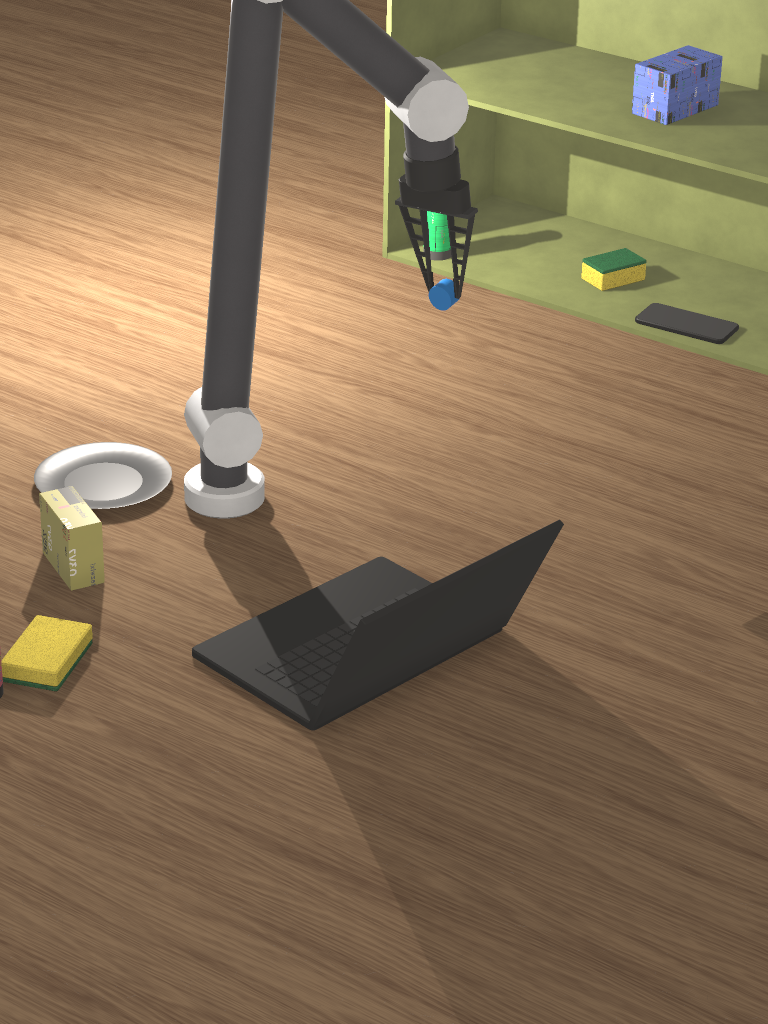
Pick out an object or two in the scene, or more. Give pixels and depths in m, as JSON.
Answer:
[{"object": "laptop", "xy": [383, 643], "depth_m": 2.701}, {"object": "sponge", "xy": [46, 653], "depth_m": 2.845}]

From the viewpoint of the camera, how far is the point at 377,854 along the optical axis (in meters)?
2.571

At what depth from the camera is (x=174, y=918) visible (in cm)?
247.5

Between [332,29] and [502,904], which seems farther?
[332,29]

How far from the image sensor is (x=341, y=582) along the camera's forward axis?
3020mm

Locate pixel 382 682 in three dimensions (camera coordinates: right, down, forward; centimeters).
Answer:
(-0.2, 19.5, 279.9)

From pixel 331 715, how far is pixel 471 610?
20.6 cm

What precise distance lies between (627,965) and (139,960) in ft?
1.587

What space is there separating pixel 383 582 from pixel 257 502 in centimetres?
25.4

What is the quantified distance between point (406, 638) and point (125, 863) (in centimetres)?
41.7

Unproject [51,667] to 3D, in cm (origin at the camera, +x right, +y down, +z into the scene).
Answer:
(-38.4, 17.9, 281.9)

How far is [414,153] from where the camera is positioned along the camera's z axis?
3.049 metres

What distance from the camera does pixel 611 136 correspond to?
3555 mm

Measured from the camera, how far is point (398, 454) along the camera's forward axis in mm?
3334

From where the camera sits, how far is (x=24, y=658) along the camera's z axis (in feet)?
9.301

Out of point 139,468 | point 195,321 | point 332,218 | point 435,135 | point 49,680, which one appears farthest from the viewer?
point 332,218

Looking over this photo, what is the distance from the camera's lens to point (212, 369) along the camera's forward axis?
3.098 meters

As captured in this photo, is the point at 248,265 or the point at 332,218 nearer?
the point at 248,265
